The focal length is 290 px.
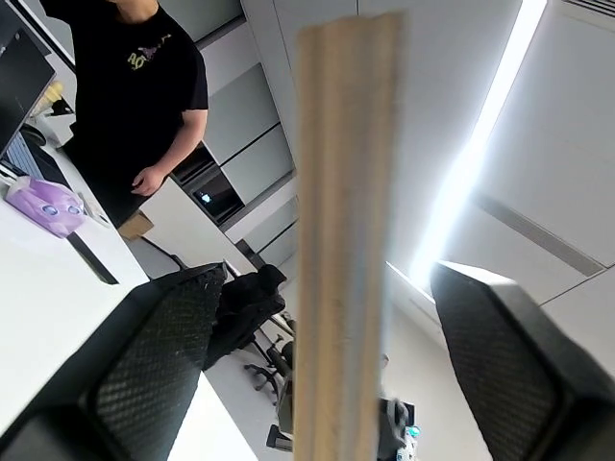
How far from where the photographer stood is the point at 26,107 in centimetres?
63.9

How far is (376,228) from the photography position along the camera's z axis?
93 millimetres

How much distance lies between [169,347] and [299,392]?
6.3 cm

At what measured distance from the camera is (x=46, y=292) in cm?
45.1

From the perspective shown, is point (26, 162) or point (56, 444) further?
point (26, 162)

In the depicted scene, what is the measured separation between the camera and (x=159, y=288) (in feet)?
0.219

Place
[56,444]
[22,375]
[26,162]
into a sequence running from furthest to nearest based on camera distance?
[26,162] > [22,375] > [56,444]

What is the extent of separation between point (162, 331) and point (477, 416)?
74 millimetres

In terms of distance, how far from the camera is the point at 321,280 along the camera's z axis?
0.321 ft

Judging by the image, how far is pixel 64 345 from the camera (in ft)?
1.314

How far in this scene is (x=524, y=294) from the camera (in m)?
0.065

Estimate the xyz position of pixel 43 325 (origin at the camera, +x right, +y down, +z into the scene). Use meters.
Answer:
(-0.374, 0.102, 0.396)

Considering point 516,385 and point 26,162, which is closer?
point 516,385

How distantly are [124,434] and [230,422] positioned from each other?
69.7 centimetres

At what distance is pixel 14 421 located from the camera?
0.039 meters

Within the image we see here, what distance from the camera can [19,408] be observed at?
28.2 centimetres

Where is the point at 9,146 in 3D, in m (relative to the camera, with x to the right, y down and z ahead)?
(-0.682, -0.229, 0.633)

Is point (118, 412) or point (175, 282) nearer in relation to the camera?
point (118, 412)

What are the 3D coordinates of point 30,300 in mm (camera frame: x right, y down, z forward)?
(-406, 71, 409)

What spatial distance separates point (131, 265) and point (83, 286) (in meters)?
0.322

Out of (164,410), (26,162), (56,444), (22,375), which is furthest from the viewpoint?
(26,162)

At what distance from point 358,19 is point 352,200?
48mm
